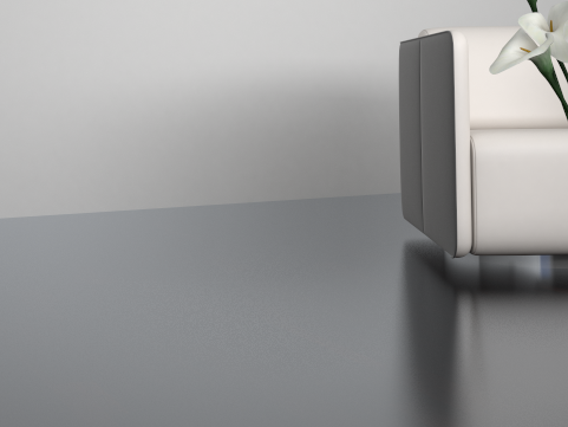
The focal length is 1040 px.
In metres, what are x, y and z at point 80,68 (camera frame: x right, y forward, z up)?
(-0.83, 4.19, 0.59)

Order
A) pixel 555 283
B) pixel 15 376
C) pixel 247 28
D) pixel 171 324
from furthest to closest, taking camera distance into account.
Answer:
pixel 247 28 → pixel 555 283 → pixel 171 324 → pixel 15 376

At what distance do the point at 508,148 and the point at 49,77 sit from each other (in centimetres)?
207

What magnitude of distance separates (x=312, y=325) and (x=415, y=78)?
1.24m

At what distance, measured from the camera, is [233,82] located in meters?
4.51

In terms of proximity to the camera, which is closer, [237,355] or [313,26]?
[237,355]

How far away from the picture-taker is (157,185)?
14.4ft

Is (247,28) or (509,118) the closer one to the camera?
(509,118)

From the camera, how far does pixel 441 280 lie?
2.81 metres

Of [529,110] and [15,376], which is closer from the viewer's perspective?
[15,376]

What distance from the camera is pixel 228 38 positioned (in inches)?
176

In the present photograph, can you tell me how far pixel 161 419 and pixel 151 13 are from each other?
288 centimetres

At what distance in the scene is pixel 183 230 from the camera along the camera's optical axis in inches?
148

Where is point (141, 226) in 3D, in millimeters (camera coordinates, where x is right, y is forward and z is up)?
(-526, 3864, -47)

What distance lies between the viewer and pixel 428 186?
124 inches

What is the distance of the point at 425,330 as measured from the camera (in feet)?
7.45

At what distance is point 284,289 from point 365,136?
224 centimetres

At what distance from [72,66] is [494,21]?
216cm

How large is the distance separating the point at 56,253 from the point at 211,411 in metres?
1.65

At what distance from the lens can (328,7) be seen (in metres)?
4.69

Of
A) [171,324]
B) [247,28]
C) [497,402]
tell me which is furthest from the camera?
[247,28]

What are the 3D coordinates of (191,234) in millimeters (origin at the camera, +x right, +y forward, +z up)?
(-320, 3651, -71)

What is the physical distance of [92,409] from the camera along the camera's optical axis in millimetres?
1734
